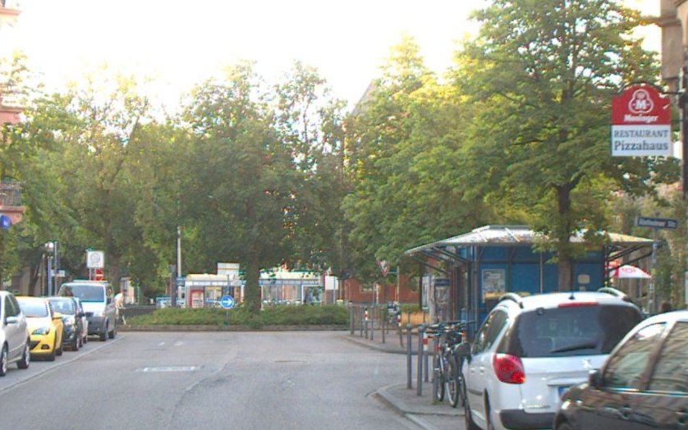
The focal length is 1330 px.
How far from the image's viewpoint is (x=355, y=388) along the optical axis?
2222cm

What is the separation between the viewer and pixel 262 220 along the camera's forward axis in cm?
6333

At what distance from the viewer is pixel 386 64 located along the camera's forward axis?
217 feet

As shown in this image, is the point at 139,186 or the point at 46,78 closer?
the point at 46,78

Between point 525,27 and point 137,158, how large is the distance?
3037cm

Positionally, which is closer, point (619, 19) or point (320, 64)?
point (619, 19)

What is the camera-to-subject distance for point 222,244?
219 feet

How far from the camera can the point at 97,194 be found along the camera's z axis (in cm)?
6397

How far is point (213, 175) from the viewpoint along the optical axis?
65.2m

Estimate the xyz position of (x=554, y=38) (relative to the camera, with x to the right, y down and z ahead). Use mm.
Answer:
(5051, -4035, 32530)

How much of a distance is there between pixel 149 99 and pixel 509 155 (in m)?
30.4

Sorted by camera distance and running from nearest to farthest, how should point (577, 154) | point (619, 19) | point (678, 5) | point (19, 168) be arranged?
point (678, 5) < point (577, 154) < point (619, 19) < point (19, 168)

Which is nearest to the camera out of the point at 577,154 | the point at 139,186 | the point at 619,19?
the point at 577,154

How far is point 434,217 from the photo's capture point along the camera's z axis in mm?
46898

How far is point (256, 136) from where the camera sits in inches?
2385

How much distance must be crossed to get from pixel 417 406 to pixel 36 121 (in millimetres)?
38395

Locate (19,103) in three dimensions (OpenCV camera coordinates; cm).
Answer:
(-1344, -440, 5456)

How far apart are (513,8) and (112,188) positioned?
30022 millimetres

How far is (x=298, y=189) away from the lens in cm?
6004

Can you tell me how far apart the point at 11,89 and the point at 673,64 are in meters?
35.0

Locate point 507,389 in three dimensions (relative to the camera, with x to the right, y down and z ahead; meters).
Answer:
(1.48, 1.51, 12.05)

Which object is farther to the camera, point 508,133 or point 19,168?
point 19,168

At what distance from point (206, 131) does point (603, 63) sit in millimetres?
35249
